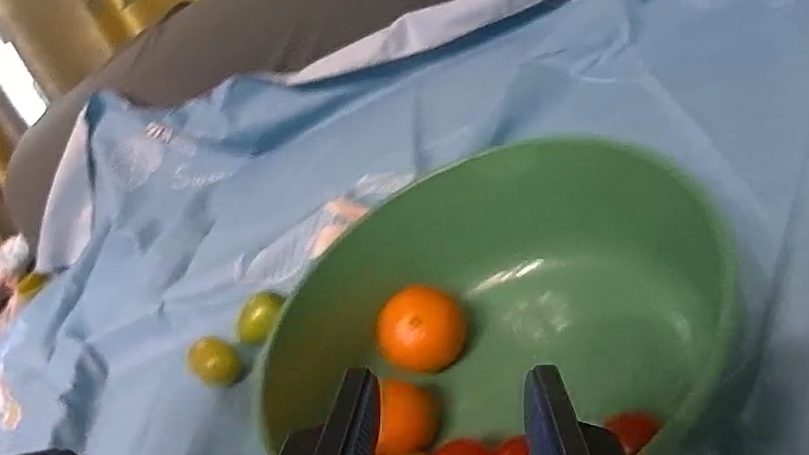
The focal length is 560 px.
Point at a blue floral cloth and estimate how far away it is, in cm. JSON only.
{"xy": [779, 87], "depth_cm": 36.5}
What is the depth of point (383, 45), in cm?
61.1
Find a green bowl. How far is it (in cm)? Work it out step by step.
Location: (642, 242)
Opposite edges: (493, 440), (507, 145)
Apparent size = sqrt((507 - 493)^2 + (440 - 145)^2) = 295 px
True size ≈ 14.8 cm
Depth = focal length * true size / apparent size = 560 * 14.8 / 295 = 28.1 cm
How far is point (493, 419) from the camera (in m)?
0.26
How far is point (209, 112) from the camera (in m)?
0.61
